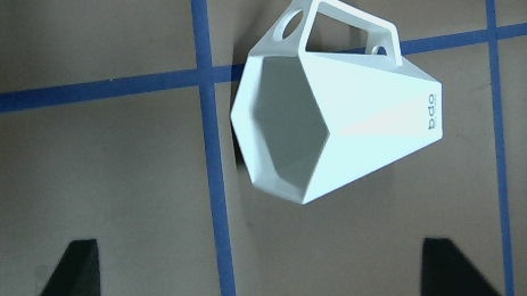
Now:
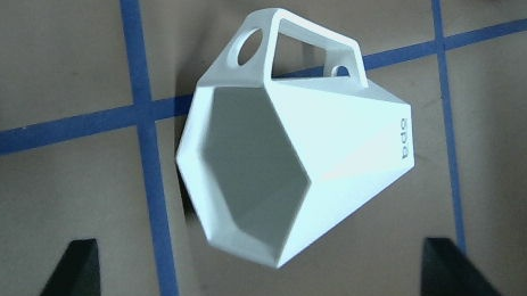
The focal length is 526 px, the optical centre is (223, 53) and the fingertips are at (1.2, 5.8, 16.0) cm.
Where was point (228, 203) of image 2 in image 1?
[271, 154]
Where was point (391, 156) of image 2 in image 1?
[418, 126]
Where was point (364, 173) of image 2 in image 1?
[386, 136]
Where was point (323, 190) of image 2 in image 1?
[343, 144]
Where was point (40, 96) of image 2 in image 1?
[124, 56]
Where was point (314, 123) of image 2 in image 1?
[341, 89]
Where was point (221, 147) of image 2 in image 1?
[267, 108]
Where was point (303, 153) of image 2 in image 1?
[326, 111]
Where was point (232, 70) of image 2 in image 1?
[276, 42]
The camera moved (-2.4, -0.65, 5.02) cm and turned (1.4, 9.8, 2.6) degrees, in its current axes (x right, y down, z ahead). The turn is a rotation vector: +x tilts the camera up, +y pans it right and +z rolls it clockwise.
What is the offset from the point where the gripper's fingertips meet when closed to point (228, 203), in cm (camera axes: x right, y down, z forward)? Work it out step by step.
Match in image 1: (271, 154)
Lens distortion: small
With the camera's turn undone = (271, 154) rotated by (-1.4, -9.8, -2.6) degrees = (186, 167)
Parallax in x = 186 - 228 = -42 px
Pixels from centre = 186 - 223 = -37 px
Depth = (focal length × move right - pixels from centre × move ahead) / parallax = (526 × (-2.4) - (-37) × 5.02) / (-42) = (-1262.4 - (-185.74)) / (-42) = -1076.66 / (-42) = 25.6 cm
Right of the camera = (x - centre x) × depth / focal length = (228 - 223) × 25.6 / 526 = 0.2 cm
Down from the camera = (y - centre y) × depth / focal length = (203 - 53) × 25.6 / 526 = 7.3 cm
From the fingertips = (right, down, depth) - fingertips = (0.2, 7.3, 25.6) - (1.2, 5.8, 16.0) = (-1.0, 1.5, 9.6) cm
Is that point where the fingertips would close? no
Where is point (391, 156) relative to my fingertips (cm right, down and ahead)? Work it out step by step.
Match in image 1: (418, 126)
Lens distortion: small
With the camera's turn undone = (418, 126) rotated by (-1.4, -9.8, -2.6) degrees = (325, 129)
Parallax in x = 325 - 391 = -66 px
Pixels from centre = 325 - 223 = 102 px
Depth = (focal length × move right - pixels from centre × move ahead) / parallax = (526 × (-2.4) - 102 × 5.02) / (-66) = (-1262.4 - 512.04) / (-66) = -1774.44 / (-66) = 26.9 cm
Right of the camera = (x - centre x) × depth / focal length = (391 - 223) × 26.9 / 526 = 8.6 cm
Down from the camera = (y - centre y) × depth / focal length = (156 - 53) × 26.9 / 526 = 5.3 cm
From the fingertips = (right, down, depth) - fingertips = (8.6, 5.3, 26.9) - (1.2, 5.8, 16.0) = (7.4, -0.5, 10.9) cm
Is that point where the fingertips would close? no
